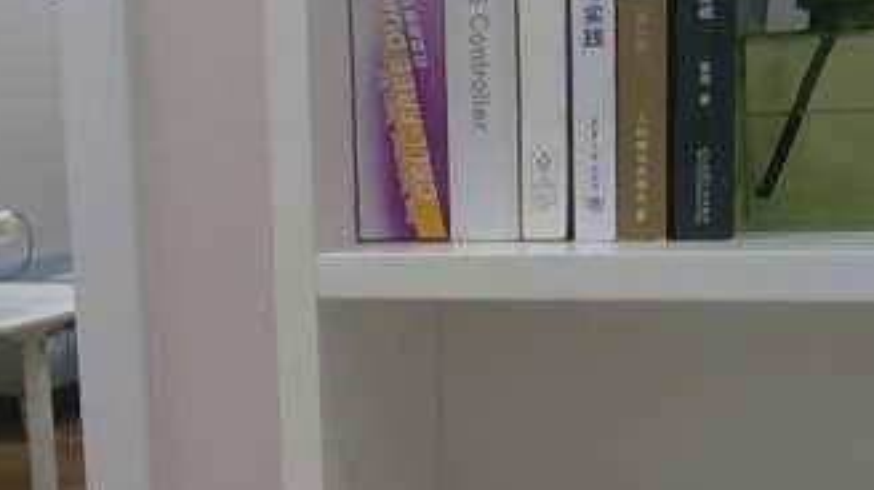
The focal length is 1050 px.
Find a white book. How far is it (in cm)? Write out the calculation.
Location: (483, 62)
Edges: (445, 41), (514, 39)
Size in the image = sqrt((514 - 445)^2 + (41 - 39)^2) = 69 px
Actual size: about 3.0 cm
Depth = focal length * actual size / size in the image = 1050 * 3.0 / 69 = 45.7 cm
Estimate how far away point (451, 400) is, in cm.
66.4
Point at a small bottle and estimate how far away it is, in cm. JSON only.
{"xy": [867, 158], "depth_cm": 45.8}
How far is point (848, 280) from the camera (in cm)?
36.9
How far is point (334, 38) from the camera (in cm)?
44.8
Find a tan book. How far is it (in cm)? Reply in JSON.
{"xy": [648, 209], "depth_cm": 43.2}
